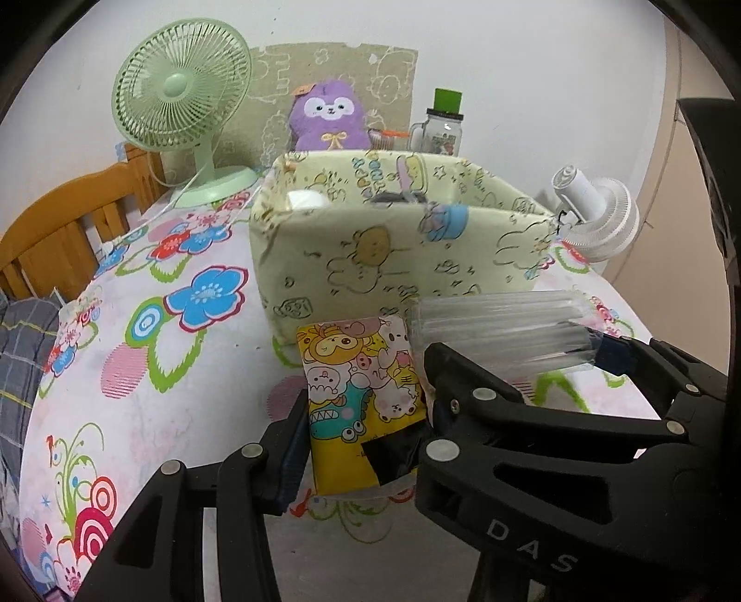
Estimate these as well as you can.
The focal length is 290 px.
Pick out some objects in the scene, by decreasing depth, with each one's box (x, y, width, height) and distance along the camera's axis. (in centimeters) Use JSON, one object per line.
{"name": "white electric fan", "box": [552, 165, 88, 98], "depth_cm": 54.6}
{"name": "purple plush toy", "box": [289, 80, 81, 71], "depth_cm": 39.7}
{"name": "cartoon fabric storage box", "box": [250, 150, 306, 194], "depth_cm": 13.1}

